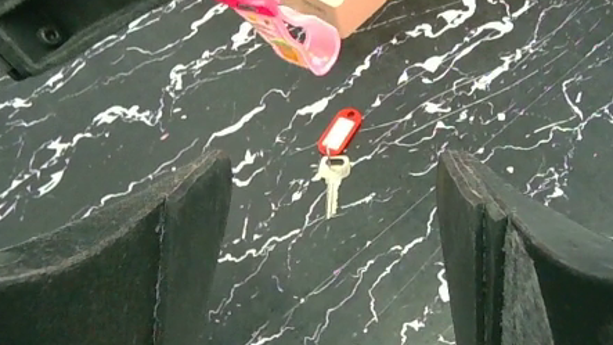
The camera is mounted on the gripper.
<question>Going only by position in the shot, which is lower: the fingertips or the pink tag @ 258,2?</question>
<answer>The fingertips.</answer>
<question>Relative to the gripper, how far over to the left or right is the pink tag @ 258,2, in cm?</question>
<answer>Left by 2.5 cm.</answer>
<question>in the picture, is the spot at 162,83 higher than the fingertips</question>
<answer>Yep.</answer>
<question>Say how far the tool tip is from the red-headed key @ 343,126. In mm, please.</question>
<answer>300 mm.</answer>
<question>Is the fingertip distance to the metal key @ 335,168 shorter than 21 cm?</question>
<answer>Nope.</answer>
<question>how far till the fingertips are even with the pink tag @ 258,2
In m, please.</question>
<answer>0.055 m.</answer>
